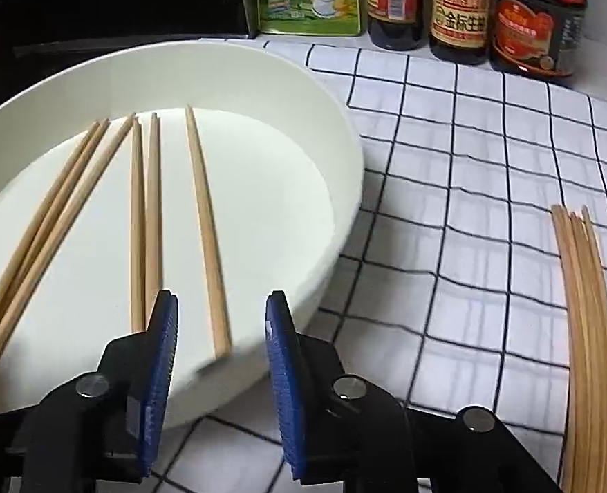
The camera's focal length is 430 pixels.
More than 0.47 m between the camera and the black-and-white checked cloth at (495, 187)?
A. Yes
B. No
B. No
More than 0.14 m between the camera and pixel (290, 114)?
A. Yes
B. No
A. Yes
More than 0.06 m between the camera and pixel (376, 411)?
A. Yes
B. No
A. Yes
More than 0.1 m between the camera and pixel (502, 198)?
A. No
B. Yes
B. Yes
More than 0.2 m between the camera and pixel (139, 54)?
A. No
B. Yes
B. Yes
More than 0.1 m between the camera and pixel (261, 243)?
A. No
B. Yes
B. Yes
